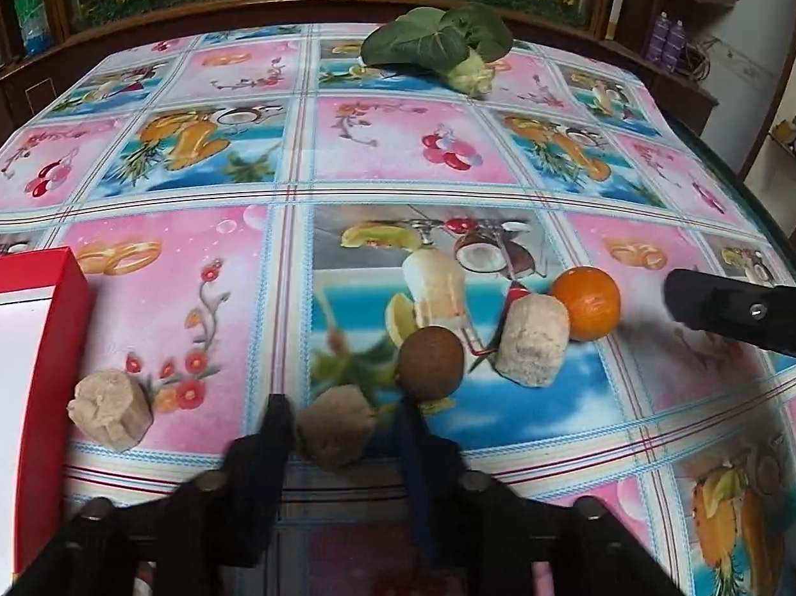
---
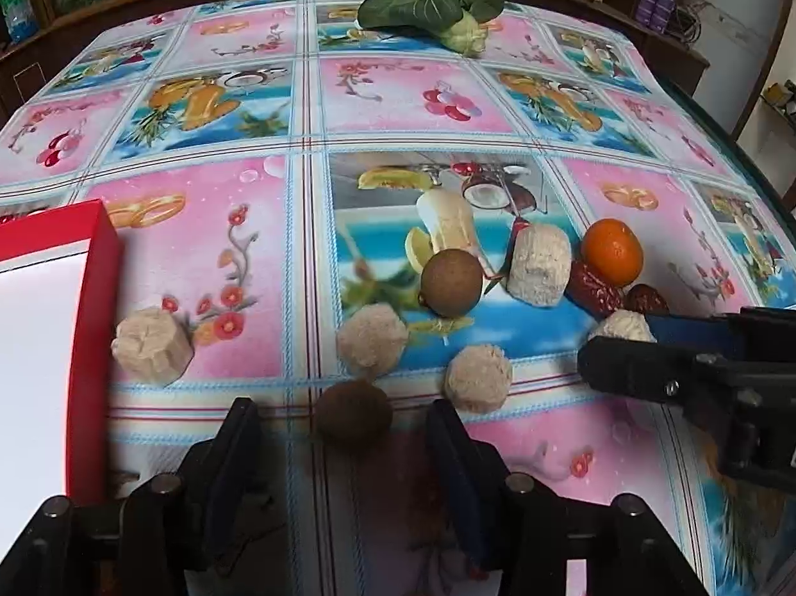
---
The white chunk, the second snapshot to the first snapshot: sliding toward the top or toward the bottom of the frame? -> toward the bottom
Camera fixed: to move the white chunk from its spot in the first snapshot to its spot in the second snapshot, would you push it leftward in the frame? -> no
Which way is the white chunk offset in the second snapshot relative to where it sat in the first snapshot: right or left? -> right
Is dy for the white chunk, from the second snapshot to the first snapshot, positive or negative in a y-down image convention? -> positive
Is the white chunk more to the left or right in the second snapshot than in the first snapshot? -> right
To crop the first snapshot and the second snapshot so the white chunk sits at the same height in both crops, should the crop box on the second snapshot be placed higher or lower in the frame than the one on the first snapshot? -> higher
